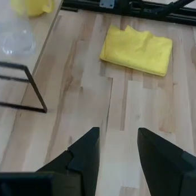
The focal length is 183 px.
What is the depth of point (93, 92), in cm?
53.1
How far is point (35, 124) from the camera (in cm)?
46.6
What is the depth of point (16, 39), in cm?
38.6
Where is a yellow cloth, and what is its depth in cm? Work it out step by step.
Position in the image: (138, 50)
Opposite edges: (105, 40), (169, 58)
Span in pixels = sqrt((169 - 105)^2 + (58 - 40)^2) = 66 px
Physical span ≈ 23.1 cm
Depth = focal length * physical span / span in pixels = 183 * 23.1 / 66 = 64.0 cm
